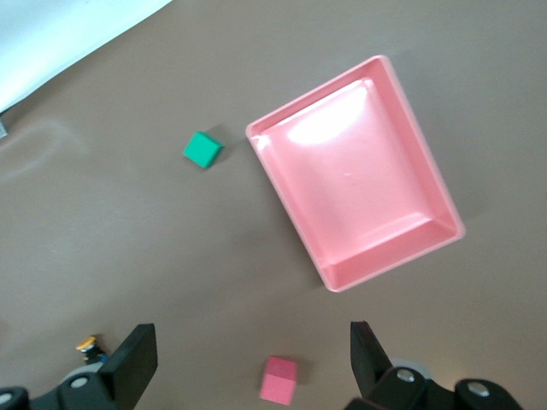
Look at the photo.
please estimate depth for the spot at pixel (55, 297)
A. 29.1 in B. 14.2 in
A
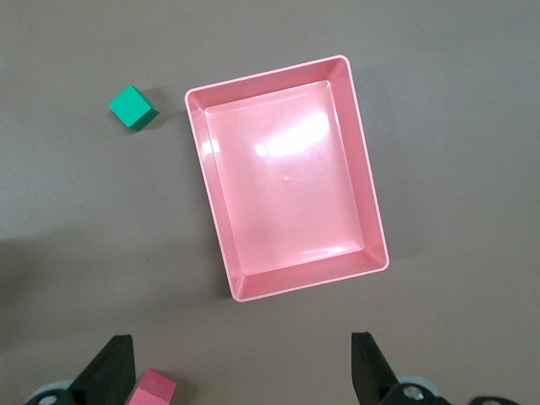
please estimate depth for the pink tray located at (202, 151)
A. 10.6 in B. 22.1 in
B
